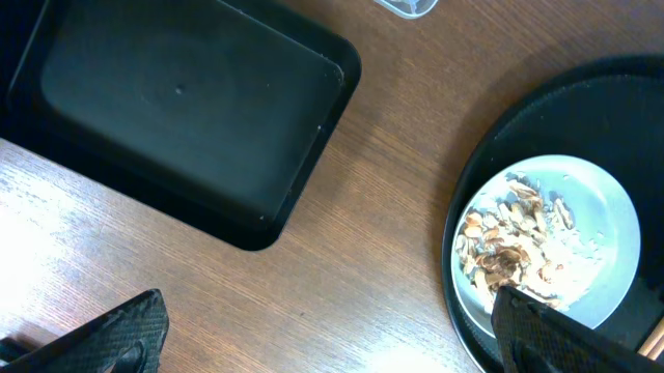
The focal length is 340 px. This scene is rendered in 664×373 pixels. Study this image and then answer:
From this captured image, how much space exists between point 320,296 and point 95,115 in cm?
25.8

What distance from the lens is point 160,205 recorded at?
0.937 feet

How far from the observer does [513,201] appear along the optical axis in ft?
1.04

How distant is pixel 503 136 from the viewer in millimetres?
317

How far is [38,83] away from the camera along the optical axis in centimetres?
28.2

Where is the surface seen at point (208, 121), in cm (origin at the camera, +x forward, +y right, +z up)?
(29.6, -11.1, 5.8)

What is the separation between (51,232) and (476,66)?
0.42 meters

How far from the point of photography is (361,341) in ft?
1.10

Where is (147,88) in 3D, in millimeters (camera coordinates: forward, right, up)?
(289, -161, 86)

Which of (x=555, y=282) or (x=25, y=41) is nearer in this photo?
(x=25, y=41)

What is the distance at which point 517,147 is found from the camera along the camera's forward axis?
0.32m

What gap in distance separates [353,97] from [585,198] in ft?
0.81

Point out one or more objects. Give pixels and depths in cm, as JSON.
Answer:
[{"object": "shallow black tray", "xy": [177, 115], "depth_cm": 29.4}, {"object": "plate", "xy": [602, 208], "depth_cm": 32.7}]

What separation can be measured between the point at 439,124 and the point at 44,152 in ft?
1.12

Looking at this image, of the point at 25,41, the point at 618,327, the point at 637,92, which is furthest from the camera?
the point at 618,327

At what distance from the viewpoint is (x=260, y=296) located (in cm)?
32.2

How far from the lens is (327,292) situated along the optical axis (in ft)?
1.07

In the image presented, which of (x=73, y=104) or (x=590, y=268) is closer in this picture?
(x=73, y=104)
